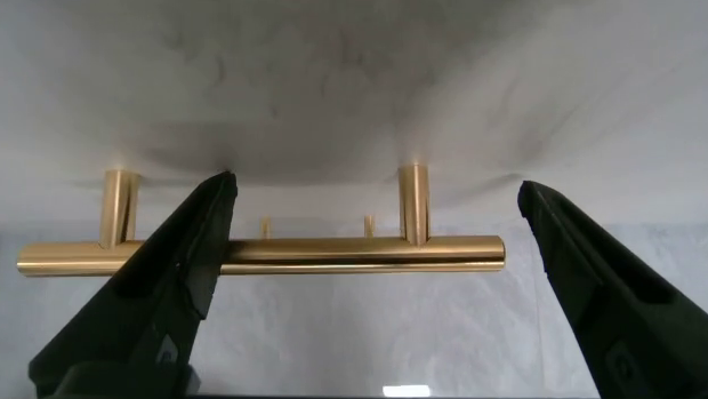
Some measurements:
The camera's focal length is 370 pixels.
[request] Please give distance of the surface at 206,350 from the surface at 420,317. No need to be exact.
[reply] 300 millimetres
[request] Say the depth of the surface at 340,343. No need to be exact.
[reply] 515 millimetres
[request] Between the surface at 114,242 and the surface at 316,368, how far is it? No need to be exact.
[reply] 452 millimetres
[request] So how far is the surface at 418,324 from the surface at 339,366? No need to be exact.
[reply] 123 millimetres
[request] Is the surface at 206,350 less than 310 millimetres away from where the picture was taken? True or false?
[reply] false
